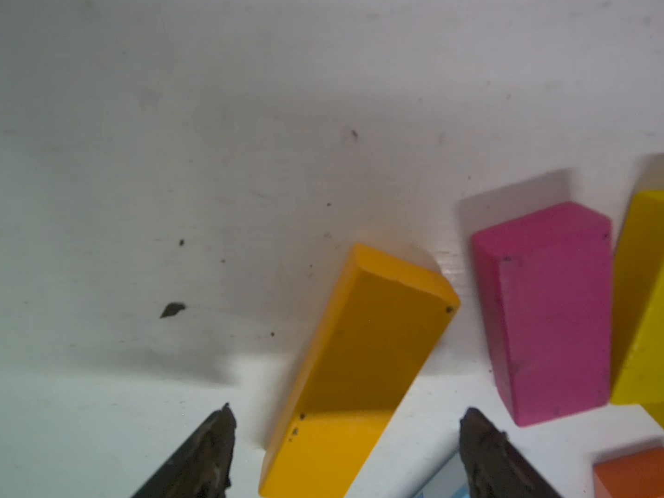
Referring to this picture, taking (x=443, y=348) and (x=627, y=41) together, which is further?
(x=443, y=348)

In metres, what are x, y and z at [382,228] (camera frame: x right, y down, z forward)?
(0.014, -0.005, 0.086)

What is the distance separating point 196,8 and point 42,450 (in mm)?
156

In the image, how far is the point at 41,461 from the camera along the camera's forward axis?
128 mm

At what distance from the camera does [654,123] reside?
0.072 meters

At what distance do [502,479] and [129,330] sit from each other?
0.362ft

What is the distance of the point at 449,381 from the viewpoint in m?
0.110

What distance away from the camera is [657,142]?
0.244ft

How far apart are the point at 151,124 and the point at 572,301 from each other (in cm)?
11.4

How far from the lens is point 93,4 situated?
0.068m

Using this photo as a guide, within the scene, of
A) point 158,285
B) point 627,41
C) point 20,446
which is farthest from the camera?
point 20,446

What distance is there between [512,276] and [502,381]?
0.137 feet

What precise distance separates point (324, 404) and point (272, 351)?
0.024 meters

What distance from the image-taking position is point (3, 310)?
3.91 inches

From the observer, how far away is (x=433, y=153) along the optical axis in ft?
0.253

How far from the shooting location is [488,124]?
0.241 feet

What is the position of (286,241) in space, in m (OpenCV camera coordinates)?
(-0.012, -0.002, 0.089)

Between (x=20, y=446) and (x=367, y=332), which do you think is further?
(x=20, y=446)

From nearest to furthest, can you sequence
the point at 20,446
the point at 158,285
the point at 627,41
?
the point at 627,41, the point at 158,285, the point at 20,446

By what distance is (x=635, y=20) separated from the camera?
0.208 feet

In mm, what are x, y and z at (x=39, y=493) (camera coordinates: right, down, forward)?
(-121, 95, 136)

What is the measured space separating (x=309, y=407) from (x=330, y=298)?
0.100ft

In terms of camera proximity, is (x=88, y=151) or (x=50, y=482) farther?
(x=50, y=482)
